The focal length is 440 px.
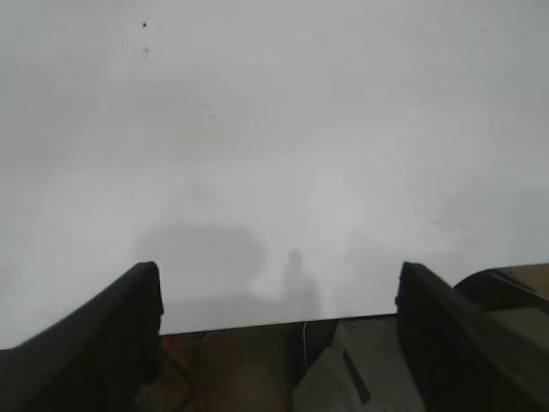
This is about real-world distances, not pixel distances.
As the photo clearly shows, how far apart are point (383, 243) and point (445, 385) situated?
8.32 inches

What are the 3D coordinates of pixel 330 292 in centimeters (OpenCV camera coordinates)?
(3.7, 5.8, 29.9)

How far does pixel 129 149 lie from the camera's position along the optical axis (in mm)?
310

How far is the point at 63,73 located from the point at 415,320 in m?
0.301

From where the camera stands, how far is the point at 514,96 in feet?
1.022

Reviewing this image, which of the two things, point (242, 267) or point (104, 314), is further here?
point (242, 267)

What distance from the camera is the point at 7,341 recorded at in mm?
295

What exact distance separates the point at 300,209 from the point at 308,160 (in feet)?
0.114

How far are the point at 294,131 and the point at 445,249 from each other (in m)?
0.131

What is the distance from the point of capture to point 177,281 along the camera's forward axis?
0.300m

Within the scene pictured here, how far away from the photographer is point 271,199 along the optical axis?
1.004 ft

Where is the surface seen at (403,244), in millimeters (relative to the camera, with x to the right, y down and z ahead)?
(87, 26, 302)

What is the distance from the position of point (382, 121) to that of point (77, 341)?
26.8cm

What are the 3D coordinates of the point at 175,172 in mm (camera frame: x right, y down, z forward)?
(-68, -23, 308)

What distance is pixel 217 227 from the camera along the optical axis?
304mm

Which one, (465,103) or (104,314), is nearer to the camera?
(104,314)

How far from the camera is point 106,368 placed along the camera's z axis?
0.296ft

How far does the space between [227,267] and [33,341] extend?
0.722 ft

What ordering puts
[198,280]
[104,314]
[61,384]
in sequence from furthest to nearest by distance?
[198,280], [104,314], [61,384]

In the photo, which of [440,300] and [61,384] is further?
[440,300]

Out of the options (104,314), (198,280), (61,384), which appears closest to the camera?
(61,384)

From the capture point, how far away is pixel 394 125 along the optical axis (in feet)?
1.019

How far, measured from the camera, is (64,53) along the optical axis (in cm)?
31.7
